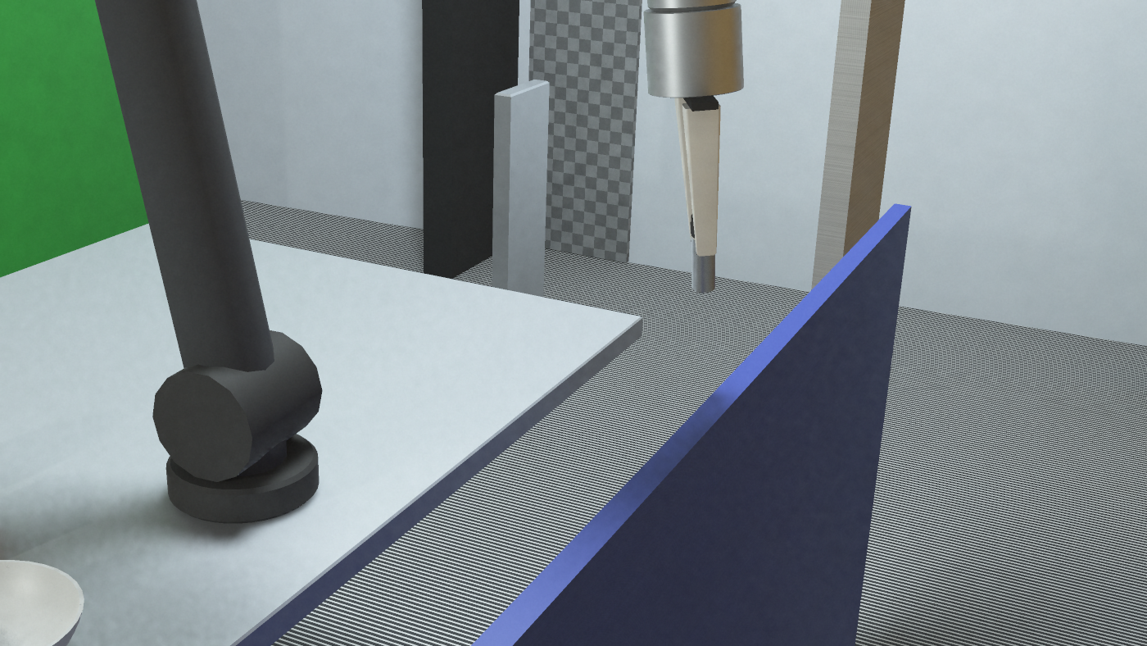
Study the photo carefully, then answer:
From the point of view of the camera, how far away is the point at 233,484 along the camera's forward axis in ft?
4.090

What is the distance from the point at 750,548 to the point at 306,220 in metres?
3.511

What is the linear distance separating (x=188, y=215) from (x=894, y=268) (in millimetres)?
799

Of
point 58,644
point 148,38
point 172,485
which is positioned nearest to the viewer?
point 58,644

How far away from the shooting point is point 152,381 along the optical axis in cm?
153.8

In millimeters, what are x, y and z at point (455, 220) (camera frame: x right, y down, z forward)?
(-344, -298, 3972)

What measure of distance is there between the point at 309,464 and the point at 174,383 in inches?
5.85

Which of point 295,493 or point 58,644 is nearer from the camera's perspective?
point 58,644

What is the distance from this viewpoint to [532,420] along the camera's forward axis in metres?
1.521

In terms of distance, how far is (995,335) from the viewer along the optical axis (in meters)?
3.751

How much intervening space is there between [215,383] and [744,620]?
1.692ft

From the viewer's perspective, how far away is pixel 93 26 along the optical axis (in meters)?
2.925

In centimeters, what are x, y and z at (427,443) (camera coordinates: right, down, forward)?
(-15.1, 12.5, 141.6)

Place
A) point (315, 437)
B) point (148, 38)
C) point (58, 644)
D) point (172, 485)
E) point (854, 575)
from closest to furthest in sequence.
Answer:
point (58, 644), point (148, 38), point (172, 485), point (315, 437), point (854, 575)

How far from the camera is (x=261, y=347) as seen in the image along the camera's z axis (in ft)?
4.086

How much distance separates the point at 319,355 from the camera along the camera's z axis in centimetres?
162.4

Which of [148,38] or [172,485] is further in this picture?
[172,485]

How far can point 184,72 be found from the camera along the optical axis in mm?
1160

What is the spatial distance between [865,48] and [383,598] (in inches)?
51.15

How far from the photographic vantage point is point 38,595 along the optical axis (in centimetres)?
108.0

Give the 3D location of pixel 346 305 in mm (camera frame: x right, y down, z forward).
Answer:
(-296, -23, 1783)

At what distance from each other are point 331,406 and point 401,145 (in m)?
2.994

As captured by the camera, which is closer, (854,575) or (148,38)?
(148,38)
